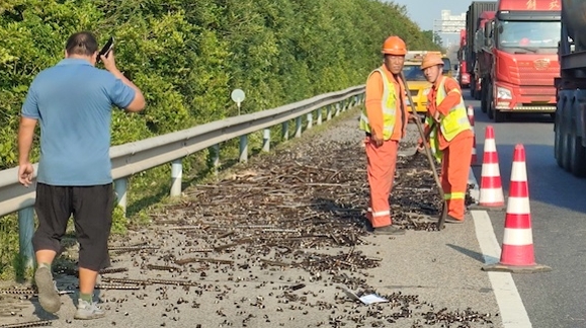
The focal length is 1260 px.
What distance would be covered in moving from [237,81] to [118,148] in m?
10.6

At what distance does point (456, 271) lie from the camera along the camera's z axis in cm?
970

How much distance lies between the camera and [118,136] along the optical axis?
1437 cm

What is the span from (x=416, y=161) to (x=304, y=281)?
1070 centimetres

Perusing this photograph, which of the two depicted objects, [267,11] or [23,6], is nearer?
[23,6]

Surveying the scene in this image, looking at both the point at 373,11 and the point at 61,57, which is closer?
the point at 61,57

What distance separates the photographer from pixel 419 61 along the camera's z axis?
3796 cm

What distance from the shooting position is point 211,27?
20.5m

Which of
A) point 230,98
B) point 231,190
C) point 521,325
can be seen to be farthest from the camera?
point 230,98

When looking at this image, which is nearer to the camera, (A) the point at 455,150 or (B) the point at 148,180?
(A) the point at 455,150

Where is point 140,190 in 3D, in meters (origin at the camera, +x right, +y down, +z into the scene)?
(-1.85, 0.33, 15.30)

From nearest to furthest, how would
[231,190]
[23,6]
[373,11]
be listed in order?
[23,6]
[231,190]
[373,11]

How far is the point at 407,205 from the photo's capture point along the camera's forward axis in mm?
14184

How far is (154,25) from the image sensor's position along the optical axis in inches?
606

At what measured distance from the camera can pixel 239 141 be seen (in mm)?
21268

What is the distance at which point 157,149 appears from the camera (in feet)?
43.7

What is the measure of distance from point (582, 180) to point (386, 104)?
616 centimetres

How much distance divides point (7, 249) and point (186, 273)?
1.54m

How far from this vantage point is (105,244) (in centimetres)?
798

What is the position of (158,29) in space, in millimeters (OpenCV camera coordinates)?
(-1634, -1628, 15309)

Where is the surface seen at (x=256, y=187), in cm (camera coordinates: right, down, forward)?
(-45, 29, 1563)

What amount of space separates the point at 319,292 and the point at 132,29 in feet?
21.6

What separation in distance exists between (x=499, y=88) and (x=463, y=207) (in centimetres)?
1931
